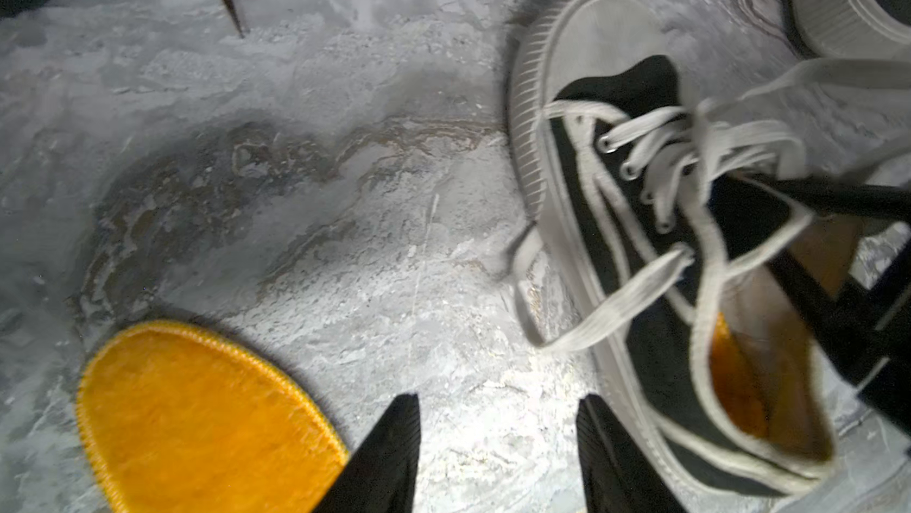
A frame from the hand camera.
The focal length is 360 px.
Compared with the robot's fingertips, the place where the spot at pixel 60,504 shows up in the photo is lower.
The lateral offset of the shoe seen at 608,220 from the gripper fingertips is 51 mm to the right.
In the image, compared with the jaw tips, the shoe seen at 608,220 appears higher.
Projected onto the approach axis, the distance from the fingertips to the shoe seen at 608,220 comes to 88 mm.
